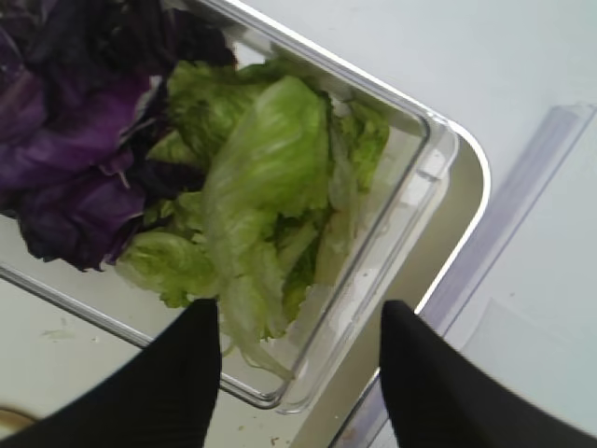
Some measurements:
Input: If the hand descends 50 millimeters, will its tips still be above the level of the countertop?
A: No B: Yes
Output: B: Yes
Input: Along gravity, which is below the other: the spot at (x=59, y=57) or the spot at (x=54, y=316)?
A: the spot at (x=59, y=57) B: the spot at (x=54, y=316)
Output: B: the spot at (x=54, y=316)
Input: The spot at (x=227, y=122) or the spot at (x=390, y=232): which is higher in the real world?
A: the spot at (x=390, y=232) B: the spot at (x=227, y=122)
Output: A: the spot at (x=390, y=232)
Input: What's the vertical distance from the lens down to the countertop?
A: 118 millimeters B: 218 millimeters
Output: B: 218 millimeters
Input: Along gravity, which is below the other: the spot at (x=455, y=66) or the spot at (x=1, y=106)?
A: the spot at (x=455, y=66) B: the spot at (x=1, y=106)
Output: A: the spot at (x=455, y=66)
